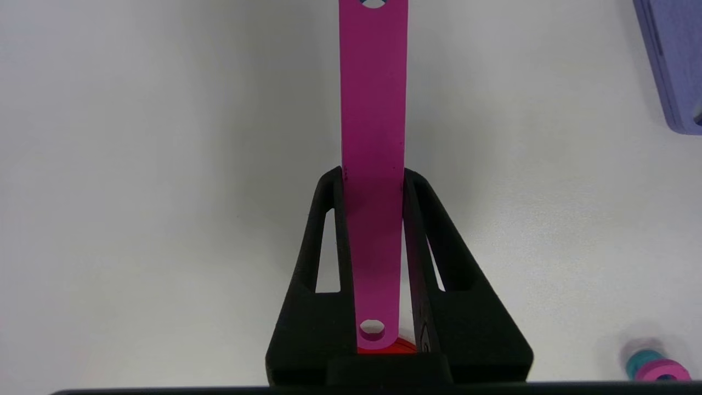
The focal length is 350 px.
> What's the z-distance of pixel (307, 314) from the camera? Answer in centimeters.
7.6 centimeters.
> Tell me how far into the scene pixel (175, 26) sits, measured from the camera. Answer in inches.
5.7 inches.
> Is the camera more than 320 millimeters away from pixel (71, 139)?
No.
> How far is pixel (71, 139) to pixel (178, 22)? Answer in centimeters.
7.4 centimeters.
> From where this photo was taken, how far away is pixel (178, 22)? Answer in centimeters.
14.4 centimeters.
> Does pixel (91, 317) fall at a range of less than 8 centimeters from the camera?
No.
